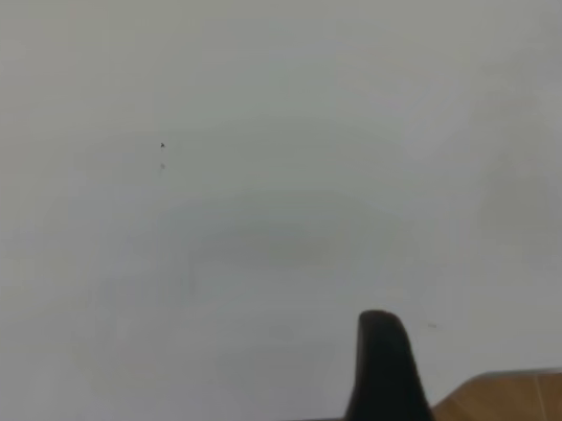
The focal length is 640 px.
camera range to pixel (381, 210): 19.6 in
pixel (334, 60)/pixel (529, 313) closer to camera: pixel (529, 313)
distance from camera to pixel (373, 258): 18.9 in
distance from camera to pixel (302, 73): 22.0 in
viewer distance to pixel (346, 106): 21.4 in
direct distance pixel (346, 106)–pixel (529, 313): 8.6 in
